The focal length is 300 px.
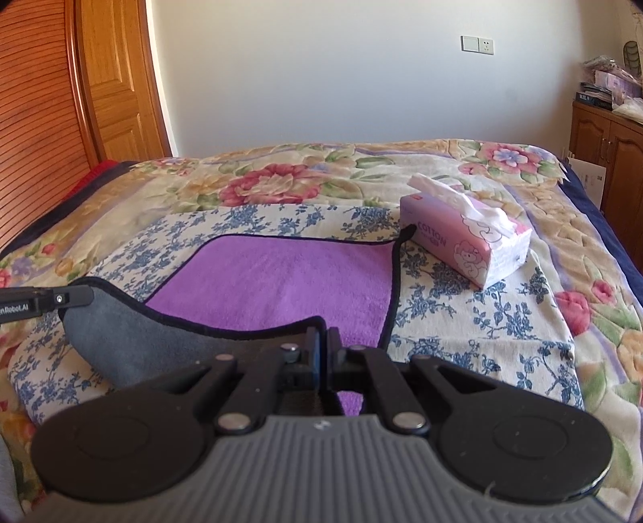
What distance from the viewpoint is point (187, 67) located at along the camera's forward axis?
4.761ft

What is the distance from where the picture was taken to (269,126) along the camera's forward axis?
5.304 feet

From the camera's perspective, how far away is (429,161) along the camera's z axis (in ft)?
2.239

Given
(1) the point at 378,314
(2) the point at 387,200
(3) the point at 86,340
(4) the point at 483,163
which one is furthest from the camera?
(4) the point at 483,163

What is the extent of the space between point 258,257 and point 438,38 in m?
1.476

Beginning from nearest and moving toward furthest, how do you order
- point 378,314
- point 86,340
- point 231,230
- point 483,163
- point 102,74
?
point 86,340, point 378,314, point 231,230, point 483,163, point 102,74

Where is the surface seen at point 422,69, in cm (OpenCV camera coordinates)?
(50.8, -98.3, 121.8)

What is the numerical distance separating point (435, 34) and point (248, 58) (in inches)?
40.50

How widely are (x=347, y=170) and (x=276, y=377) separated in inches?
27.13

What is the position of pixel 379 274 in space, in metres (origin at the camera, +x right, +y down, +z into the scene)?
(0.063, 0.012, 0.330)

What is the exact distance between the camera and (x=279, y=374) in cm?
8.1

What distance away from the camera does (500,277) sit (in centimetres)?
29.7

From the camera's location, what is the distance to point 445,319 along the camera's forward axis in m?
0.268

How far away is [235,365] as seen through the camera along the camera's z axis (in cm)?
8.2

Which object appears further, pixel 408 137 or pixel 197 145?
pixel 197 145

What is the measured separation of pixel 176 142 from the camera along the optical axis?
1810 mm

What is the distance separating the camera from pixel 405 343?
9.55 inches

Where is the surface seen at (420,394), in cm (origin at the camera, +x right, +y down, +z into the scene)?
(2.7, 3.6, 7.4)

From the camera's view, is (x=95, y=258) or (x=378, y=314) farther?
(x=95, y=258)

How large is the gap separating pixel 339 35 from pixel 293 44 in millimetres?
257

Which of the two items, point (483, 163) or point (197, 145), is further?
point (197, 145)

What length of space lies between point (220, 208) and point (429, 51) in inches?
52.79

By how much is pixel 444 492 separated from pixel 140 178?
1025mm
